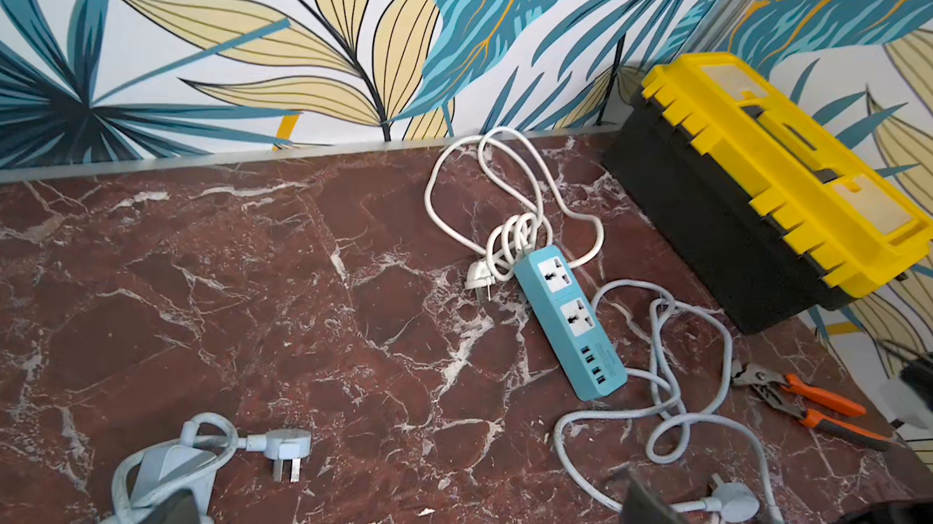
> Is the plug at (281,444) nearer to the camera than the yellow-lidded black toolbox, or the other way round?
The plug
> Please tell me the depth of the power strip at (577,335) as seen from the camera. In mm, please.
456 mm
> Is the width of the power strip at (577,335) above 40 mm? Reply YES or NO.
YES
> Work out how far the power strip at (577,335) is from the yellow-lidded black toolbox at (775,212). In mm, please.
288 mm
